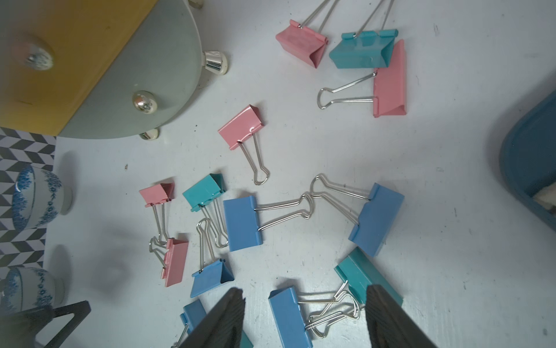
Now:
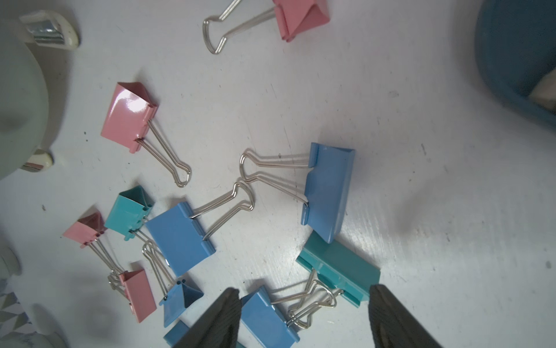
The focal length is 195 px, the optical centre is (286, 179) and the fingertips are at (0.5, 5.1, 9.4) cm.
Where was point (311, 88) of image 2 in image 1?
[382, 148]
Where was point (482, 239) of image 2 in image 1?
[492, 296]
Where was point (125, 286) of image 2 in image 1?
[169, 250]
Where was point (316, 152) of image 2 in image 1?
[376, 190]
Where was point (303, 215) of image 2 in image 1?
[352, 233]
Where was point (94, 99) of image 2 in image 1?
[218, 107]
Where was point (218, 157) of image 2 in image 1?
[296, 172]
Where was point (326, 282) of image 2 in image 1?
[355, 295]
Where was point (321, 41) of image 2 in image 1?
[397, 124]
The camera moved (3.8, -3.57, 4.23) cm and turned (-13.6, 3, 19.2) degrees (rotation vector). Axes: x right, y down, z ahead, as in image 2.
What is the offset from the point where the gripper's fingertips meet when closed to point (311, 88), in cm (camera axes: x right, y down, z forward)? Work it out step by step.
In image 1: (382, 148)
Lens distortion: small
With the camera's turn undone = (382, 148) rotated by (13.6, -3, -19.2) degrees = (353, 69)
Shift in x = 353 − 311 = 42 px
Pixels from centre = 353 − 286 = 67 px
Depth = (focal length × move right − pixels from centre × move ahead) / shift = (195 × 3.8 − 67 × 4.23) / 42 = (741 − 283.41) / 42 = 457.59 / 42 = 10.9 cm
Right of the camera ≈ 1.4 cm
Down from the camera ≈ -4.8 cm
From the fingertips = (right, down, depth) − fingertips = (1.4, -4.8, 10.9) − (0.5, 5.1, 9.4) = (0.9, -9.9, 1.5) cm
Between the fingers? no
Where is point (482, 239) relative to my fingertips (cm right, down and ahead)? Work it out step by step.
In image 1: (492, 296)
Lens distortion: small, but non-square pixels can throw off triangulation
Estimated depth ≈ 9.6 cm
Right of the camera ≈ 9.6 cm
Down from the camera ≈ 2.8 cm
From the fingertips = (right, down, depth) − fingertips = (9.6, 2.8, 9.6) − (0.5, 5.1, 9.4) = (9.1, -2.3, 0.2) cm
Between the fingers? no
